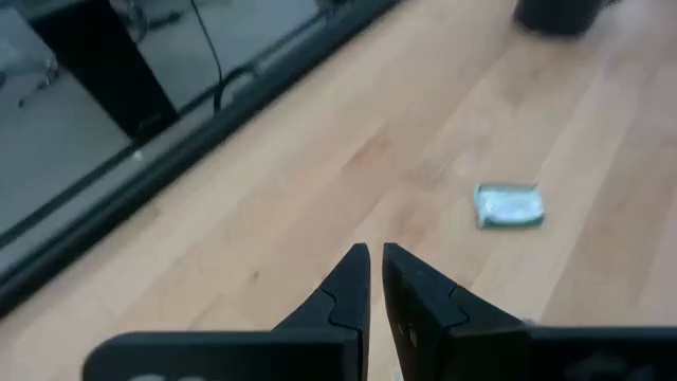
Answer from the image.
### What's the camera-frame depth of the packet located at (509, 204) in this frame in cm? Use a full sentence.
The camera sees the packet located at (509, 204) at a depth of 27.7 centimetres.

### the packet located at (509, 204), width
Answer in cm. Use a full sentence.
The true width of the packet located at (509, 204) is 5.4 centimetres.

